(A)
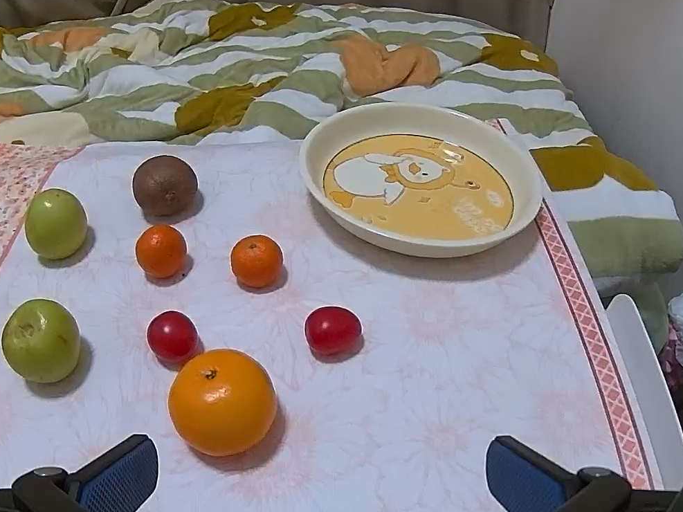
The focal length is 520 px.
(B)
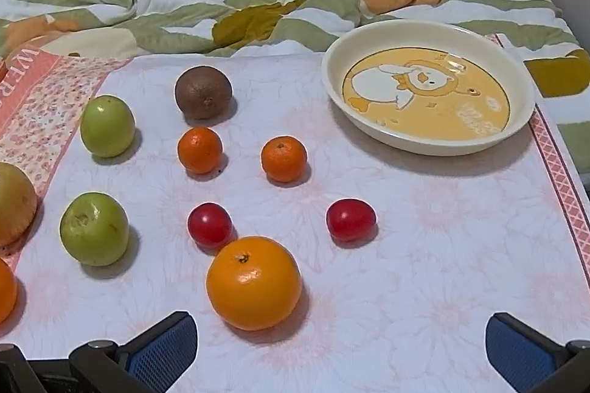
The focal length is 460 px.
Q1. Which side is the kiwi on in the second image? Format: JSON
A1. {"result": "left"}

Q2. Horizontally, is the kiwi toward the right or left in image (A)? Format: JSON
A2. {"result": "left"}

